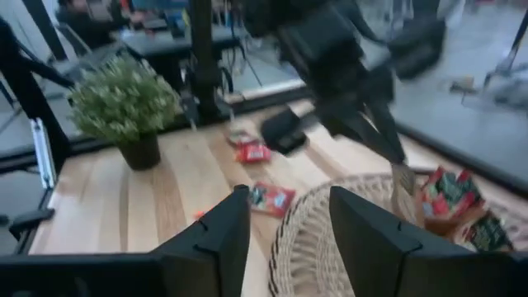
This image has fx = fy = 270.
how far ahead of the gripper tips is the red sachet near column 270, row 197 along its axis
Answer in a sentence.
Along the tool axis, the red sachet near column 270, row 197 sits beyond the tool tip by 30.8cm.
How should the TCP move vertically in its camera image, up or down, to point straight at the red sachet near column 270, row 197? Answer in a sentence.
To point straight at the red sachet near column 270, row 197, the robot's hand shifts in its camera picture down.
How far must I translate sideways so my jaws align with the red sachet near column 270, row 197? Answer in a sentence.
The side-to-side move that centers the gripper on the red sachet near column 270, row 197 is 0.2cm left.
